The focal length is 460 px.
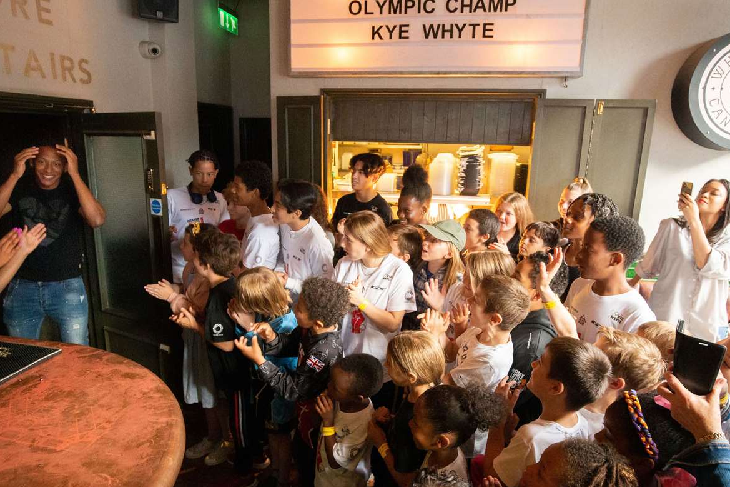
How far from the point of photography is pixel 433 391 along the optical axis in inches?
64.1

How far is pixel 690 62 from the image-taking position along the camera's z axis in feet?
13.4

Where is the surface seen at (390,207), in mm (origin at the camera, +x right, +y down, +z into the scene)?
(251, -350, 4550)

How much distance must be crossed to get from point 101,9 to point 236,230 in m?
2.28

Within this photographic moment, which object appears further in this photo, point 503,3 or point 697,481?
point 503,3

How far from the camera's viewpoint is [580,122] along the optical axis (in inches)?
170

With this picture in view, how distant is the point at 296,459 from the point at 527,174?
3.39 meters

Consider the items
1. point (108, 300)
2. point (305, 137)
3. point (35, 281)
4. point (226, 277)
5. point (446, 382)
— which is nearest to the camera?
point (446, 382)

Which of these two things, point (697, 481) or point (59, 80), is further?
point (59, 80)

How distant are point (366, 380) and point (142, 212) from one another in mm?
2297

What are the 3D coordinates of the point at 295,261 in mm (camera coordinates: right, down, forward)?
(-477, 125, 3121)

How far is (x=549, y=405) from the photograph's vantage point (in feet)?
5.24

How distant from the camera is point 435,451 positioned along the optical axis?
65.2 inches

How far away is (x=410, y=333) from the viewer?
76.9 inches

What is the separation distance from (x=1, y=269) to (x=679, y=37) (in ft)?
17.9

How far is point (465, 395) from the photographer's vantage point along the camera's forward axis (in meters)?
1.65

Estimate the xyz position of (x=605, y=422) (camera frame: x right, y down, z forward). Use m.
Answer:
(0.78, 0.58, 1.49)

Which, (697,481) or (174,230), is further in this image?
(174,230)

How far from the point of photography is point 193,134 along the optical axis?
17.7 feet

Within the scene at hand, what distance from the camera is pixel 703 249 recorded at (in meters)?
2.68

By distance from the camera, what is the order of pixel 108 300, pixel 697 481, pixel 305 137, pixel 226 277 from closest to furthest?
1. pixel 697 481
2. pixel 226 277
3. pixel 108 300
4. pixel 305 137

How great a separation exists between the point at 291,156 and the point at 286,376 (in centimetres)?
317

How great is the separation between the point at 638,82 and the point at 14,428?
5.09 m
